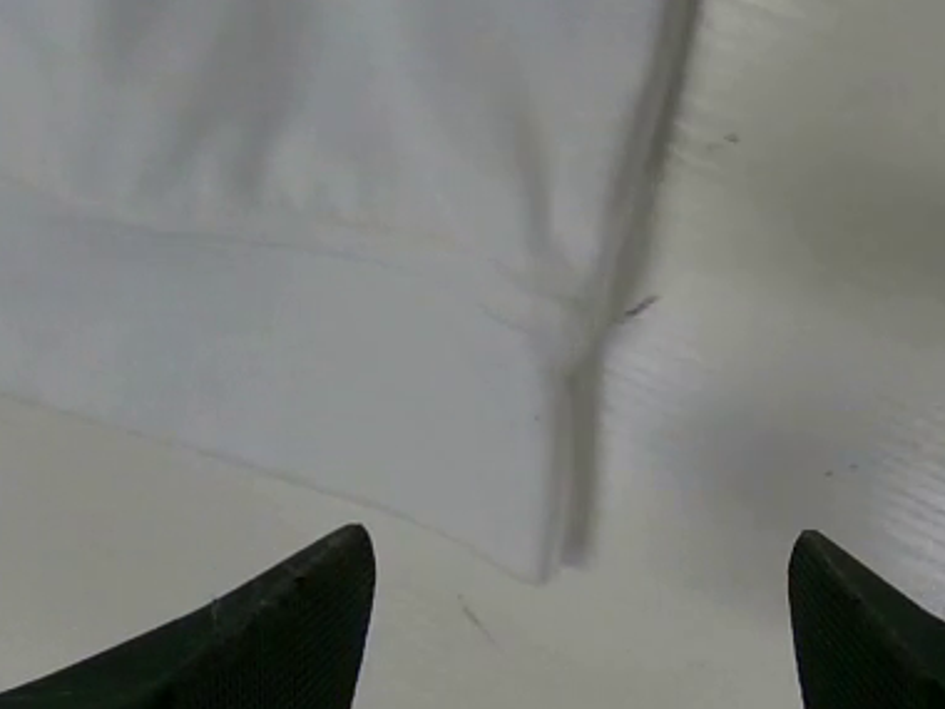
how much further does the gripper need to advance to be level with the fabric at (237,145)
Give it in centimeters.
Still 10.1 centimeters.

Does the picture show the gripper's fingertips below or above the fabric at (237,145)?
In the picture, the gripper's fingertips are below the fabric at (237,145).

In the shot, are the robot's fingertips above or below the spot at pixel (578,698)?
In the shot, the robot's fingertips are above the spot at pixel (578,698).

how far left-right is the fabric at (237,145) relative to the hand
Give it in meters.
0.078 meters to the left, roughly.

